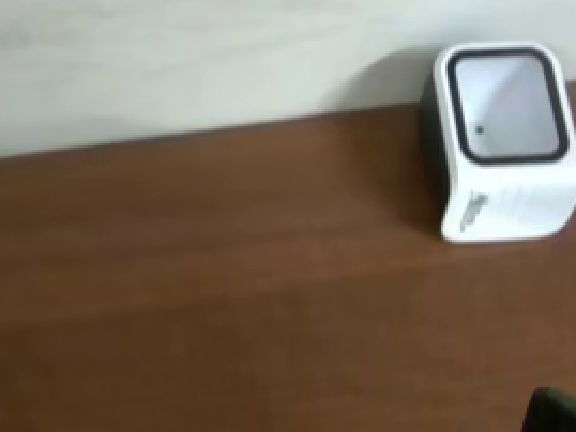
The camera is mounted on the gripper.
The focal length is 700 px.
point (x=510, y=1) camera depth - 0.528 m.
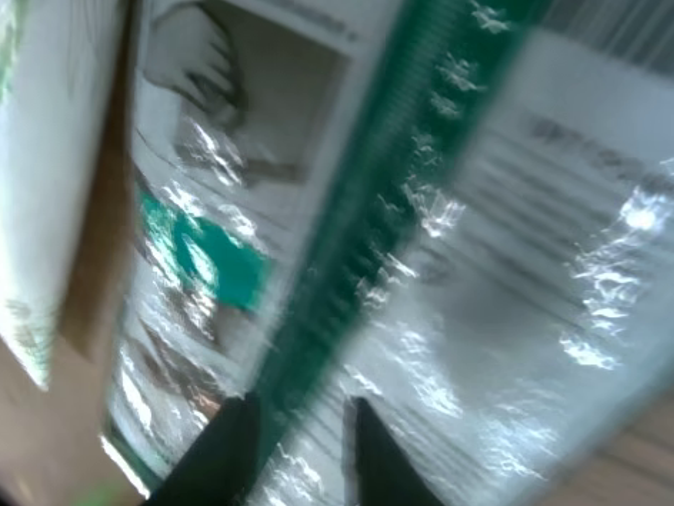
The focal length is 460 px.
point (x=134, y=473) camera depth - 0.200 m.
